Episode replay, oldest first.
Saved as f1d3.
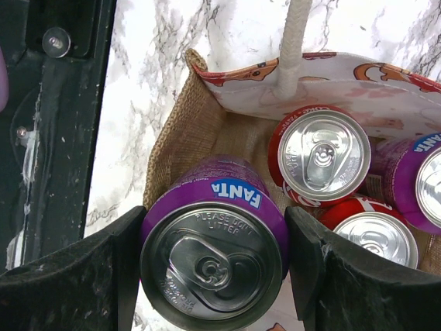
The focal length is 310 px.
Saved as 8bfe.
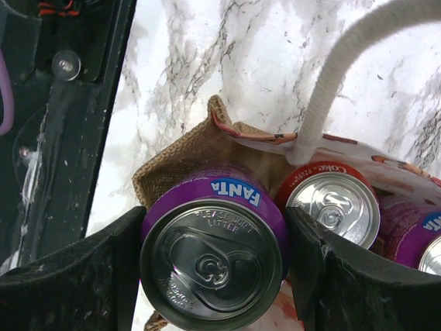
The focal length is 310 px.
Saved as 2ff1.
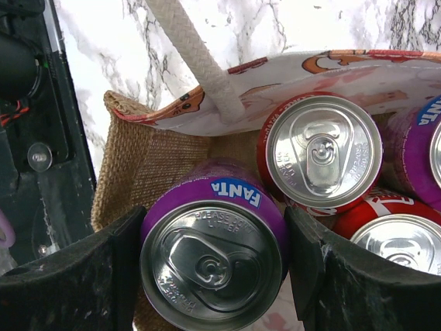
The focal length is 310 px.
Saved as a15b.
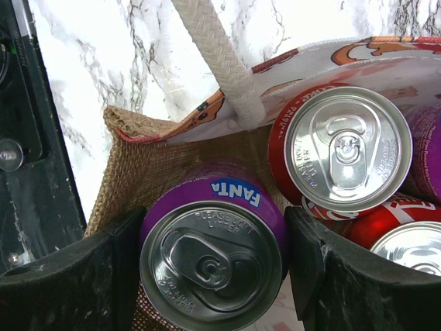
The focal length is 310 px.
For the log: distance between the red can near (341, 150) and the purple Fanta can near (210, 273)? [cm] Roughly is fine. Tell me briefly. Looks like 7 centimetres.
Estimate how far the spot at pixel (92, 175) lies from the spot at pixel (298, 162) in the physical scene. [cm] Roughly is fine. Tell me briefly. Estimated: 21 centimetres.
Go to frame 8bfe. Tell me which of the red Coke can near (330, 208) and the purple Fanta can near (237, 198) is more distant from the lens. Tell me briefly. Looks like the red Coke can.
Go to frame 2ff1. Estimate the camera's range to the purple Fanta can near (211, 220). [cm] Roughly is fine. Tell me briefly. I'd estimate 11 centimetres.
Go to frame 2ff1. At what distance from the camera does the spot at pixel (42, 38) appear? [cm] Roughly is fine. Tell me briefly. It's about 32 centimetres away.
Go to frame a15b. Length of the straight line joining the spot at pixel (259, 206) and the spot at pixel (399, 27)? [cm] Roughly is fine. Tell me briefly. Roughly 20 centimetres in a straight line.
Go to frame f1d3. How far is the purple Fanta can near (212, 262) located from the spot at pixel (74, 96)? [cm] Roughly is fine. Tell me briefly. 28 centimetres or so.
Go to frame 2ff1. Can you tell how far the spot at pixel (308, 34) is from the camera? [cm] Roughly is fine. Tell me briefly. It's roughly 25 centimetres from the lens.
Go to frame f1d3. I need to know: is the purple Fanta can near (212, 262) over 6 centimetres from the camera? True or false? True.
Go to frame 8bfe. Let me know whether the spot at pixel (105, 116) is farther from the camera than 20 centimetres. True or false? True.
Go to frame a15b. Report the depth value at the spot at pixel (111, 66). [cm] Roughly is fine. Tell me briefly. Depth: 27 centimetres.
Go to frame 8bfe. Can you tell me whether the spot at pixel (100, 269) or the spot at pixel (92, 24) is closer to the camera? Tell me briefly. That would be the spot at pixel (100, 269).
